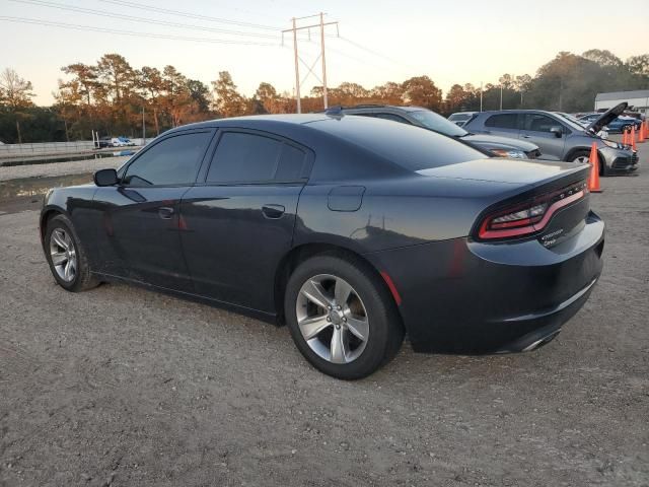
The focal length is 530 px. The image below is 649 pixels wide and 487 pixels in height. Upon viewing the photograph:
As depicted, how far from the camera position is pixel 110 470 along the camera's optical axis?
7.60 feet

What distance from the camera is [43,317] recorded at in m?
4.32

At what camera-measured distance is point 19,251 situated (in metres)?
6.86

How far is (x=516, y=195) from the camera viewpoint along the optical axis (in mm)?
2520

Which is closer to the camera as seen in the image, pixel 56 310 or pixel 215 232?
pixel 215 232

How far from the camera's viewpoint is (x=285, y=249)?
10.2 ft

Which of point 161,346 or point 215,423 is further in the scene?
point 161,346

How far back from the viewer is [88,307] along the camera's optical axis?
14.8 feet

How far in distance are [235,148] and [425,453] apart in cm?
226

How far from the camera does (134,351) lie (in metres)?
3.58

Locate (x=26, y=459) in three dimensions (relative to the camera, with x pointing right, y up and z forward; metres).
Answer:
(-1.37, -0.99, 2.42)

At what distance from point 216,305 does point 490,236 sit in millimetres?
1980

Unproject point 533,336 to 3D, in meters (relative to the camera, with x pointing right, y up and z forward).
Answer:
(1.03, -0.46, 2.58)

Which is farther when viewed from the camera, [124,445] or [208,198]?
[208,198]

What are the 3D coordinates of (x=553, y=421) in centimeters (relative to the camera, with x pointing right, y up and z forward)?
(111, -87, 255)

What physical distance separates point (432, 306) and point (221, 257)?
1493mm

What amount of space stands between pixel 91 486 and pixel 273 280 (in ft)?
4.82

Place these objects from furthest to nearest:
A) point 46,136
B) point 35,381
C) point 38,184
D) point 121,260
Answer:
point 46,136
point 38,184
point 121,260
point 35,381

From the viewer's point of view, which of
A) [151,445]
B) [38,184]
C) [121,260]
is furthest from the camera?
[38,184]

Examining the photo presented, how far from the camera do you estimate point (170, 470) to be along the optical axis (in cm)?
231

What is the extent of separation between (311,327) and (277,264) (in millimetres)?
432

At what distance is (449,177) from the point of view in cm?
282

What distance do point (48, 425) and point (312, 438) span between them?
137 centimetres
